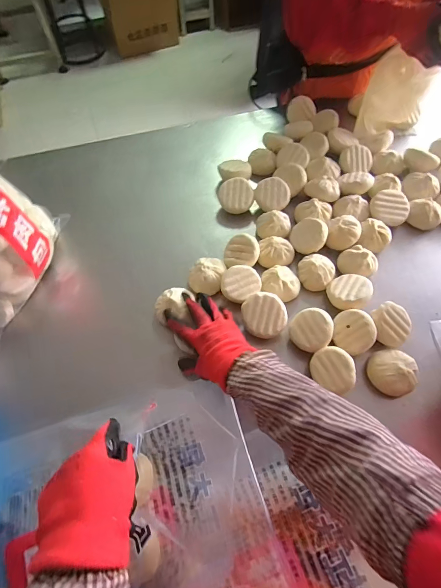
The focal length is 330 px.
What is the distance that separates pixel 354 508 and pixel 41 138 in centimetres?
268.4

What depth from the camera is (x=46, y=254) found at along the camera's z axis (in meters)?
0.643

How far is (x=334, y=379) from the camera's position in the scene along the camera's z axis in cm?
52.3

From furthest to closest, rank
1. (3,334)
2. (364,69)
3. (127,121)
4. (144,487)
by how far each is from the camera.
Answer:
(127,121), (364,69), (3,334), (144,487)

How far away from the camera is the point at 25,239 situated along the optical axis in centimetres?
56.8

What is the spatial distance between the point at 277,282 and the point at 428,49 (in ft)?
1.972

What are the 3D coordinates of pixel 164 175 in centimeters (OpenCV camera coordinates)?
(-14.3, -30.2, 84.1)

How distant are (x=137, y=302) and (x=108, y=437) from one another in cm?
35.2

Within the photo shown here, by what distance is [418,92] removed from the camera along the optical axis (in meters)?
0.806

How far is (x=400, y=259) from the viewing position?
67.5cm

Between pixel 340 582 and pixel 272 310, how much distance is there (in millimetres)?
386

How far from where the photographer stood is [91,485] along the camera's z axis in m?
0.301

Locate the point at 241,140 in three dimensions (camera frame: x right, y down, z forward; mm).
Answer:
(56, -420, 906)

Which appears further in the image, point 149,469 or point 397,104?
point 397,104

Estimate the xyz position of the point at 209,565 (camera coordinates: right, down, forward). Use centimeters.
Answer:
(-1.5, 36.1, 44.0)

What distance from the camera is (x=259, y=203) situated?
745mm

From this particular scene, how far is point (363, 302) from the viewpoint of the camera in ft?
1.941

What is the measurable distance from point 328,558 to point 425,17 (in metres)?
0.972

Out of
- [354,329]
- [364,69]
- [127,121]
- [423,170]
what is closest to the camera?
[354,329]

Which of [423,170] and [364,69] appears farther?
[364,69]

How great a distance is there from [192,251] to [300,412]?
44.0cm

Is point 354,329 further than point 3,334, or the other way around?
point 3,334

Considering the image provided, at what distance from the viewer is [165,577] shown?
0.427 meters
